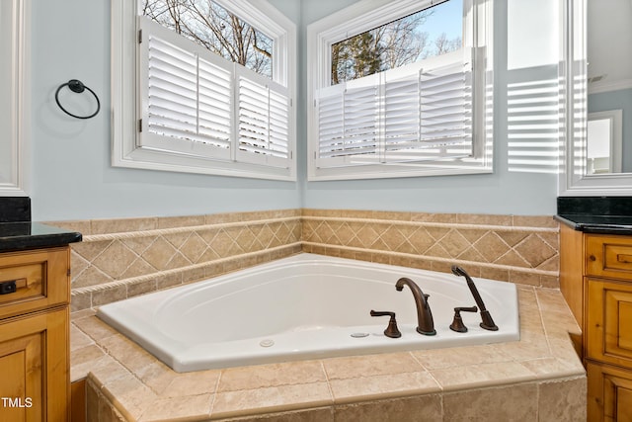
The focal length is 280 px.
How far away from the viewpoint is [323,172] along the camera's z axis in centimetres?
242

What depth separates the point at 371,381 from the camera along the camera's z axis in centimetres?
76

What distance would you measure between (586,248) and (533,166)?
2.20ft

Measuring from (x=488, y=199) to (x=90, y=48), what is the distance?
7.37 ft

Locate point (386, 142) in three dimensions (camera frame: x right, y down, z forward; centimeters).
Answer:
(53, -51, 209)

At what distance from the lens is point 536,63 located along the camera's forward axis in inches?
62.5

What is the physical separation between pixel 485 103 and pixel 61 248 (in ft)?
6.98

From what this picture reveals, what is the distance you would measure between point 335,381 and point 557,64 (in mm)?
1962

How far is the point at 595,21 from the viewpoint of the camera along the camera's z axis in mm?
1456

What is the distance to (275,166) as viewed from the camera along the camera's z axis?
2271mm

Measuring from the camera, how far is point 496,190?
5.58ft

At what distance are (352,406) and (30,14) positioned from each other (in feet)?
6.00

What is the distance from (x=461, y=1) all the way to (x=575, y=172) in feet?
4.29

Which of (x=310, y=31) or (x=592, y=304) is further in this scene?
(x=310, y=31)

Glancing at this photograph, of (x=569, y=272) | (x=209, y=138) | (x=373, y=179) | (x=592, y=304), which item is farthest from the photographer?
(x=373, y=179)

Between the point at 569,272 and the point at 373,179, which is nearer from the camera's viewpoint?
the point at 569,272

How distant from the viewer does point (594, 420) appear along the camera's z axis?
1.04m

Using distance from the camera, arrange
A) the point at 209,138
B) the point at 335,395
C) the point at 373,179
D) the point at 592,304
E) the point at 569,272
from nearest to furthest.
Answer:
the point at 335,395
the point at 592,304
the point at 569,272
the point at 209,138
the point at 373,179

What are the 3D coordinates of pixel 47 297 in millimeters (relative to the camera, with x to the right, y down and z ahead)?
(-721, 234, 750)

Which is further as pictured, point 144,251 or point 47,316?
point 144,251

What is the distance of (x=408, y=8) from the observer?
6.59 feet

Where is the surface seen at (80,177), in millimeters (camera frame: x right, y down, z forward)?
(-1070, -153, 1268)

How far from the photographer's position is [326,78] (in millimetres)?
2455
